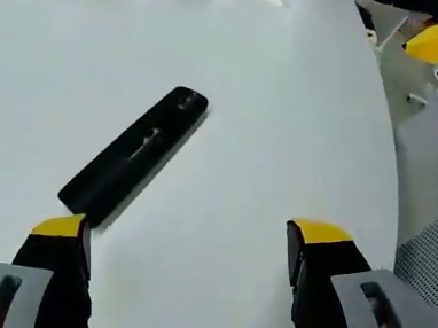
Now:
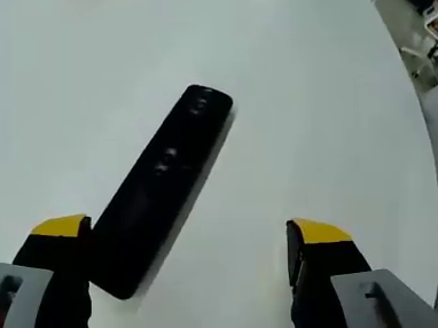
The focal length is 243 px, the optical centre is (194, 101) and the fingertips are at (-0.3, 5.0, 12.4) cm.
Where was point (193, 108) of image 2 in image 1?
[179, 104]
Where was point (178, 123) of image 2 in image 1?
[161, 113]
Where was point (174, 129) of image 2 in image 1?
[158, 117]
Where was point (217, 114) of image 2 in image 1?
[193, 112]
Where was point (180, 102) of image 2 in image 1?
[165, 99]
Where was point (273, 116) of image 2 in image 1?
[242, 122]
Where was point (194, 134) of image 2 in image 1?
[171, 123]
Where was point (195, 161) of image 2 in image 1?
[163, 147]
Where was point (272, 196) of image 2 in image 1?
[227, 191]
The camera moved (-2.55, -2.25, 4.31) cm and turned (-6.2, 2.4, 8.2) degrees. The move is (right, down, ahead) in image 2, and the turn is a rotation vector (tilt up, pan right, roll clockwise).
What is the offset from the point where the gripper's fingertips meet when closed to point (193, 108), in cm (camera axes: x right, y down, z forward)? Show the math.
In image 1: (179, 104)
Lens distortion: small
With the camera's turn undone = (179, 104) rotated by (6.2, -2.4, -8.2) degrees = (167, 81)
Shift in y = 81 − 108 = -27 px
Pixels from centre = 81 − 101 = -20 px
Depth = (focal length × move down − pixels from centre × move ahead) ÷ shift = (243 × (-2.25) − (-20) × 4.31) ÷ (-27) = (-546.75 − (-86.2)) ÷ (-27) = -460.55 ÷ (-27) = 17.1 cm
Right of the camera = (x − centre x) × depth ÷ focal length = (193 − 194) × 17.1 ÷ 243 = -0.1 cm
Down from the camera = (y − centre y) × depth ÷ focal length = (108 − 101) × 17.1 ÷ 243 = 0.5 cm
Offset = (right, down, depth) − fingertips = (-0.1, 0.5, 17.1) − (-0.3, 5.0, 12.4) = (0.2, -4.5, 4.7) cm
Between the fingers? no
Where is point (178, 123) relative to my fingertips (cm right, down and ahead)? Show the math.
In image 1: (161, 113)
Lens distortion: small
With the camera's turn undone = (161, 113) rotated by (6.2, -2.4, -8.2) degrees = (151, 92)
Shift in y = 92 − 123 = -31 px
Pixels from centre = 92 − 101 = -9 px
Depth = (focal length × move down − pixels from centre × move ahead) ÷ shift = (243 × (-2.25) − (-9) × 4.31) ÷ (-31) = (-546.75 − (-38.79)) ÷ (-31) = -507.96 ÷ (-31) = 16.4 cm
Right of the camera = (x − centre x) × depth ÷ focal length = (178 − 194) × 16.4 ÷ 243 = -1.1 cm
Down from the camera = (y − centre y) × depth ÷ focal length = (123 − 101) × 16.4 ÷ 243 = 1.5 cm
Offset = (right, down, depth) − fingertips = (-1.1, 1.5, 16.4) − (-0.3, 5.0, 12.4) = (-0.8, -3.5, 4.0) cm
Between the fingers? no
